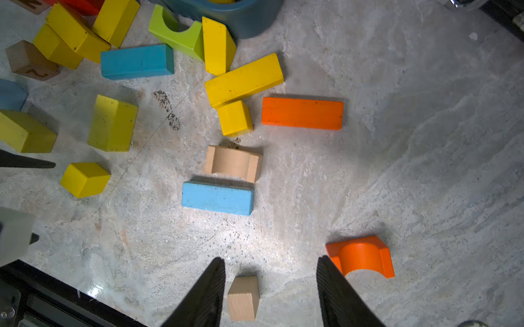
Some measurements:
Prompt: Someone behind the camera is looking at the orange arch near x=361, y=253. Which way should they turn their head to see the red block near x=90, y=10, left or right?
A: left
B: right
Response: A

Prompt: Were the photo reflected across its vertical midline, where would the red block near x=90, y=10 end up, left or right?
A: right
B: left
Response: A

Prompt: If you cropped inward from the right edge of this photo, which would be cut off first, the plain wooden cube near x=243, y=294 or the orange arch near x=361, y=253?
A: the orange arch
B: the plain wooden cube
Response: A

